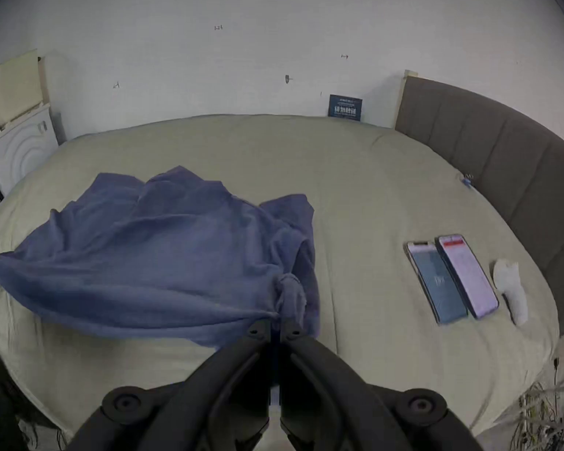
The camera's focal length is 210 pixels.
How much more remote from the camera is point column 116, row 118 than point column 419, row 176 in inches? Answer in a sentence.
Behind point column 419, row 176, at a greater camera distance, sits point column 116, row 118, by 16.5in.

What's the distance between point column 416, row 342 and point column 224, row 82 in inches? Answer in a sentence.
The direct distance between point column 416, row 342 and point column 224, row 82 works out to 45.6in.

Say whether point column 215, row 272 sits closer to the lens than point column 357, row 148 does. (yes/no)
Yes

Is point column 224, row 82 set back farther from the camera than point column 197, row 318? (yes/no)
Yes

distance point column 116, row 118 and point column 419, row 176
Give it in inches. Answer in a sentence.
In the real scene, point column 116, row 118 and point column 419, row 176 are separated by 59.2in, point to point.

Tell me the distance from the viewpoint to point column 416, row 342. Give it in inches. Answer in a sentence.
The range from the camera to point column 416, row 342 is 7.3in.

